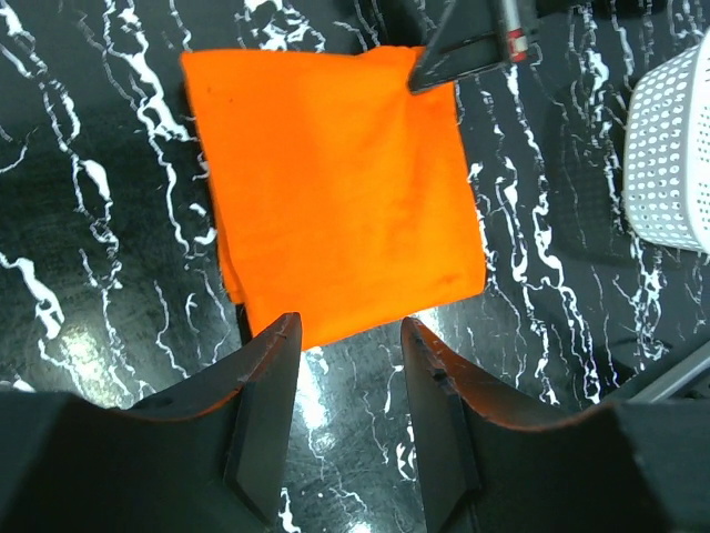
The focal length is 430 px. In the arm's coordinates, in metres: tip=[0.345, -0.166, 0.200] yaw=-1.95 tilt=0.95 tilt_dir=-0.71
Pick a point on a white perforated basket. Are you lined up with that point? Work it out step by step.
White perforated basket: at (667, 160)
Going straight down, the gripper lands at: (254, 299)
Gap right in the image ≈ 0.390 m
Gap up in the image ≈ 0.135 m
Image right, in the arm's axes = (cos(yaw), sin(yaw)) = (cos(-1.95), sin(-1.95)) = (-0.370, -0.929)
Image up, in the arm's axes = (-sin(yaw), cos(yaw)) = (0.929, -0.370)
Move = gap right × image right + gap up × image up = 0.390 × (-0.370, -0.929) + 0.135 × (0.929, -0.370) = (-0.019, -0.412) m
Goal = tip + move = (0.345, -0.166) + (-0.019, -0.412) = (0.326, -0.578) m
Distance to move = √((-0.019)² + (-0.412)²) = 0.412 m
Lined up (within 0.02 m)? 0.412 ≥ 0.02, so no
